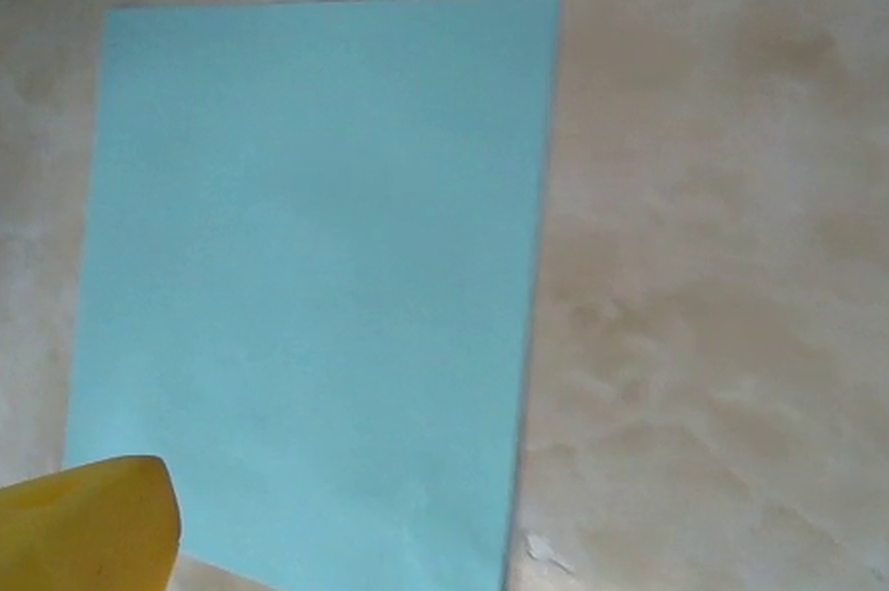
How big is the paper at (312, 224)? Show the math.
Real span: about 19.6 cm
Edge pixels: (278, 588), (334, 2)
Apparent span = sqrt((334 - 278)^2 + (588 - 2)^2) = 589 px
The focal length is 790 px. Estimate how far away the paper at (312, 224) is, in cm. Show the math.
Depth = focal length * real span / apparent span = 790 * 19.6 / 589 = 26.3 cm
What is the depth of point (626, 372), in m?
0.21
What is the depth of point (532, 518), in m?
0.22
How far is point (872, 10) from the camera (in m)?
0.19
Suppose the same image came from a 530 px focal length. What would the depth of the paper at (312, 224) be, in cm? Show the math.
Depth = focal length * real span / apparent span = 530 * 19.6 / 589 = 17.6 cm
